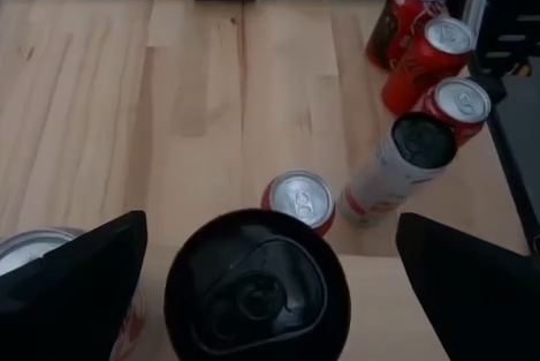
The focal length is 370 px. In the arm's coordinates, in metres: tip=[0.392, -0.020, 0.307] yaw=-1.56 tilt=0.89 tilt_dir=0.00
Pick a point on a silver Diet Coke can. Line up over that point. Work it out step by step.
Silver Diet Coke can: pixel (417, 149)
Where the gripper would land: (274, 237)
Offset right in the picture: about 0.135 m
Offset up in the picture: about 0.129 m
Picture right, in the arm's axes = (cos(yaw), sin(yaw)) = (cos(-1.56), sin(-1.56)) = (0.011, -1.000)
Picture up, in the arm's axes = (-sin(yaw), cos(yaw)) = (1.000, 0.011)
Move = offset right * picture right + offset up * picture up = 0.135 * (0.011, -1.000) + 0.129 * (1.000, 0.011) = (0.130, -0.134) m
Goal = tip + move = (0.392, -0.020) + (0.130, -0.134) = (0.522, -0.154) m
Distance to move = sqrt(0.130^2 + (-0.134)^2) = 0.187 m
Lined up already (within 0.02 m)? 0.187 >= 0.02, so no
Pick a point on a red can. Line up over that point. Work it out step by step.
Red can: pixel (455, 100)
Where the gripper would land: (274, 237)
Offset right in the picture: about 0.202 m
Offset up in the picture: about 0.203 m
Picture right, in the arm's axes = (cos(yaw), sin(yaw)) = (cos(-1.56), sin(-1.56)) = (0.011, -1.000)
Picture up, in the arm's axes = (-sin(yaw), cos(yaw)) = (1.000, 0.011)
Move = offset right * picture right + offset up * picture up = 0.202 * (0.011, -1.000) + 0.203 * (1.000, 0.011) = (0.205, -0.200) m
Goal = tip + move = (0.392, -0.020) + (0.205, -0.200) = (0.597, -0.220) m
Distance to move = sqrt(0.205^2 + (-0.200)^2) = 0.286 m
Lined up already (within 0.02 m)? 0.286 >= 0.02, so no
